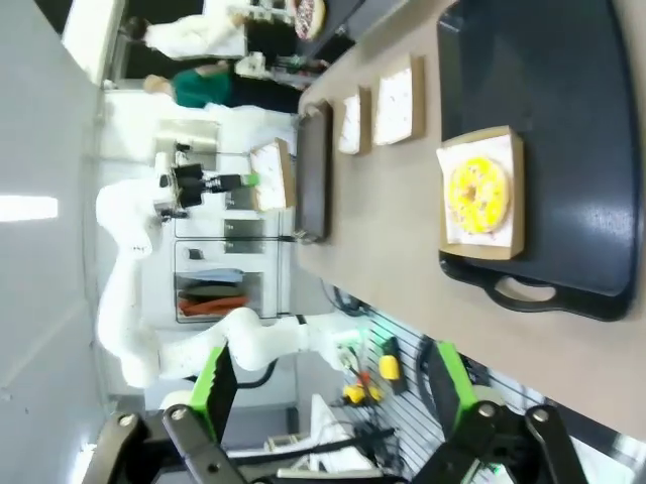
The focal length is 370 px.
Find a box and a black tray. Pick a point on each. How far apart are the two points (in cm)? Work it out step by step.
Box: at (270, 160), depth ~ 72.6 cm
Black tray: at (535, 66), depth ~ 33.1 cm
Gap across the image ~ 35.2 cm
Depth gap = 72.6 - 33.1 = 39.5 cm
Straight-line distance = sqrt(gap across the image**2 + depth gap**2) = sqrt(35.2**2 + 39.5**2) = 52.9 cm
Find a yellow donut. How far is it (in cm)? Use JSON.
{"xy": [478, 187], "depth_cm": 39.7}
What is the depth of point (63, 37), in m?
2.76
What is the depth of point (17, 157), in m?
1.81
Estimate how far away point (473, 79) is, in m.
0.43
